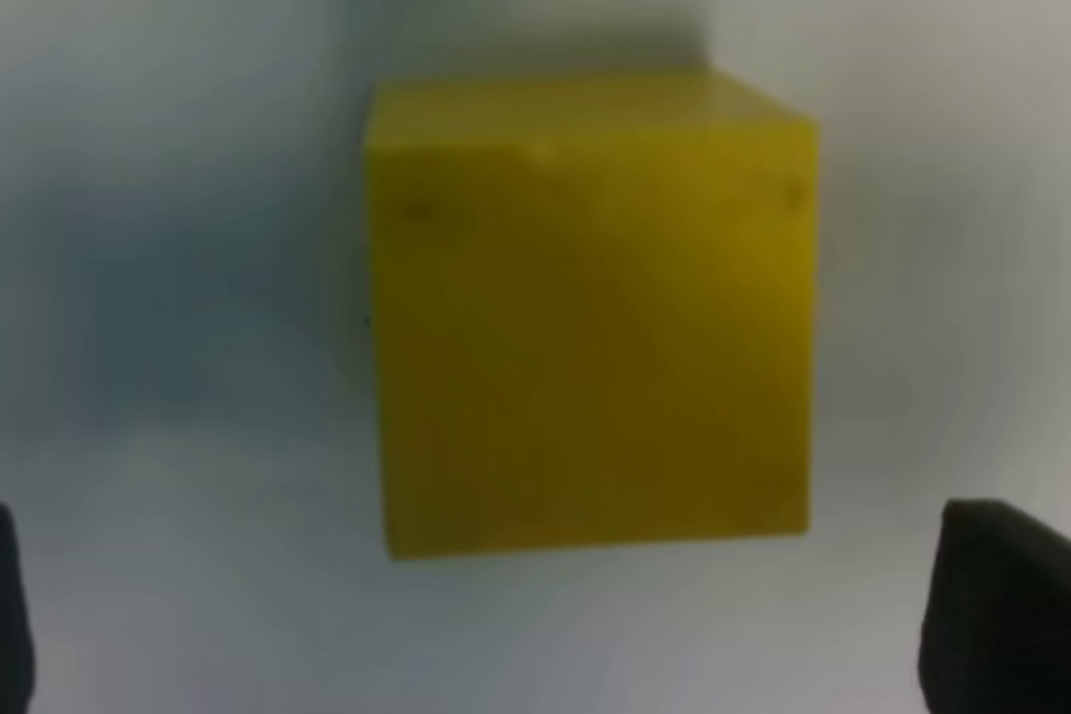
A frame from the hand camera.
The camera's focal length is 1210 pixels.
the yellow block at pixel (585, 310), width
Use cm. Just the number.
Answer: 4.1
